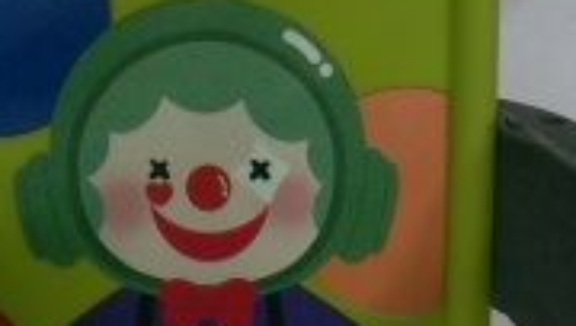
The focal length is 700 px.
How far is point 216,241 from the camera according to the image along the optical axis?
0.083 meters

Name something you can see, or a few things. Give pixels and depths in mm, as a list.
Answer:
- case (196,100): 81 mm

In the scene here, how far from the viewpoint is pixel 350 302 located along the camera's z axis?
0.088 meters

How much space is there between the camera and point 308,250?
86mm

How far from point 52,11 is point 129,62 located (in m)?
0.011

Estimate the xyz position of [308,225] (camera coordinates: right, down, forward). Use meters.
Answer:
(0.002, 0.007, 0.085)

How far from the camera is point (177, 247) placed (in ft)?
0.271

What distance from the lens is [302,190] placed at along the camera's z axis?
84mm

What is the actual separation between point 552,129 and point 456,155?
0.011m

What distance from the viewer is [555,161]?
8.2 cm

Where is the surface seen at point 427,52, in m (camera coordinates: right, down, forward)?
(0.016, -0.013, 0.086)

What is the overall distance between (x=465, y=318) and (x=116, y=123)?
48 millimetres

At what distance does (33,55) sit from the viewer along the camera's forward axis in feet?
0.250

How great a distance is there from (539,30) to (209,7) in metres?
0.161

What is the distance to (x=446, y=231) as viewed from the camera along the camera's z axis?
0.295ft
